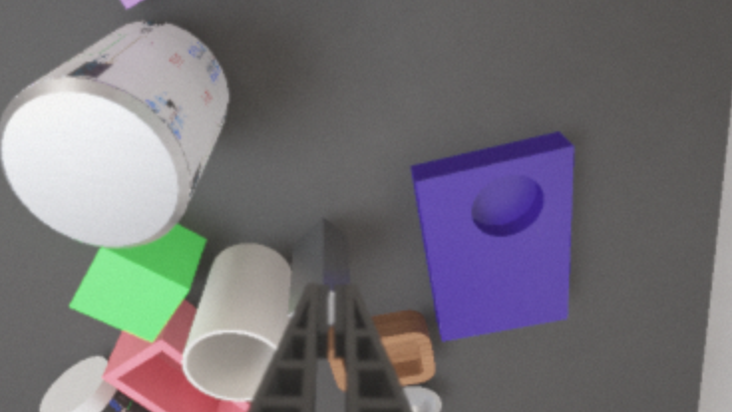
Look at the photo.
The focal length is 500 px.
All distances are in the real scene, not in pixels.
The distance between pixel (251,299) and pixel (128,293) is 3 inches.
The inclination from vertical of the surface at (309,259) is 0°.
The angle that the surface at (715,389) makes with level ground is 90°.
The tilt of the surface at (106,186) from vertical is 90°.
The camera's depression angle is 60°.
